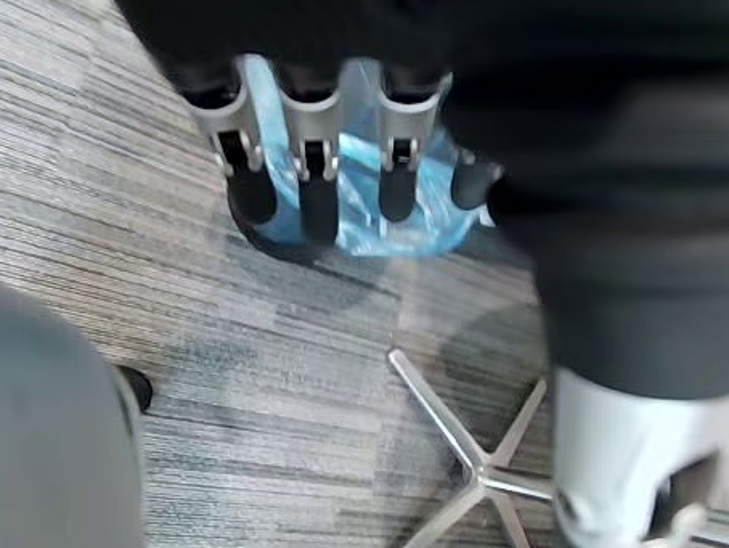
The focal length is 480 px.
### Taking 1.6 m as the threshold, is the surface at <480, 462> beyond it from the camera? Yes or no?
No

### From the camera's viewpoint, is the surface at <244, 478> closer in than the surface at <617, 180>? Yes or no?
No

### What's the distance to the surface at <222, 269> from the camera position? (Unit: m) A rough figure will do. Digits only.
0.60

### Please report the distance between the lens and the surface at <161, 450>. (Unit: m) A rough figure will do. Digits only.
0.52

